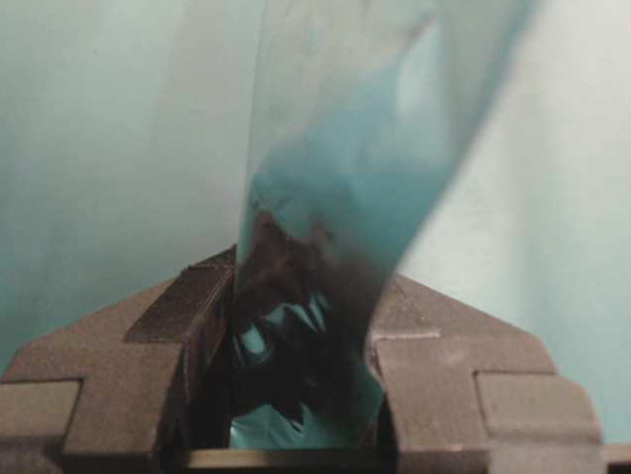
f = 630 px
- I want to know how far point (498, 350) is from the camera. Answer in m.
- about 0.09m
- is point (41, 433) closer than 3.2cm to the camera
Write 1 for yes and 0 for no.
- 0
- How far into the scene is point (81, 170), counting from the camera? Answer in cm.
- about 19cm
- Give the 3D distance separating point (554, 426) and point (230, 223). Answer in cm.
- about 13cm
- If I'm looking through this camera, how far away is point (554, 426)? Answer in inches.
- about 3in
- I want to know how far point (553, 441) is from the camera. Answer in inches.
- about 3in
